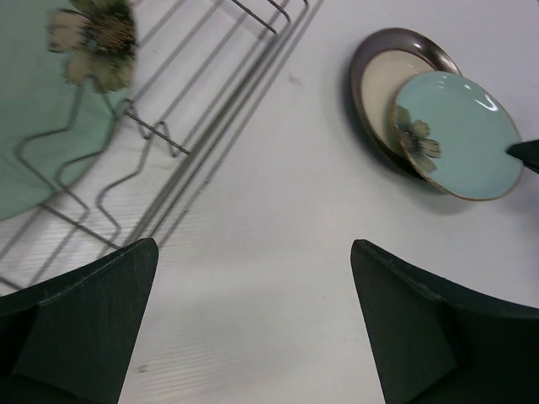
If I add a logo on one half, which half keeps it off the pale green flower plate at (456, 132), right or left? Left.
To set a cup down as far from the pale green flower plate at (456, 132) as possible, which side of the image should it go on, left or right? Left.
